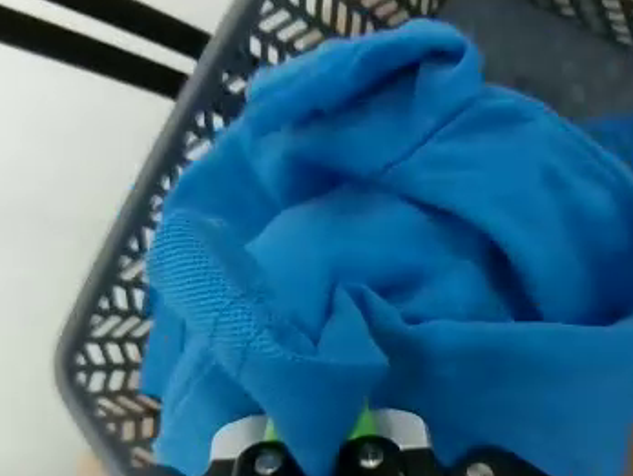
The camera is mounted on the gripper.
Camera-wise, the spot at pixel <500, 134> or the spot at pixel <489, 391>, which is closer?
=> spot at pixel <489, 391>
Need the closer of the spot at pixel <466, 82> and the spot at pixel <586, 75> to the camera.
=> spot at pixel <466, 82>
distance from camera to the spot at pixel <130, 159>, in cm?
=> 76.8
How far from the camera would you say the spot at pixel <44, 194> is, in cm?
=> 71.9
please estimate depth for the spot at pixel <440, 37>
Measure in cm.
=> 16.0
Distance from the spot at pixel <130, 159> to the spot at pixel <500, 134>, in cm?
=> 66.5
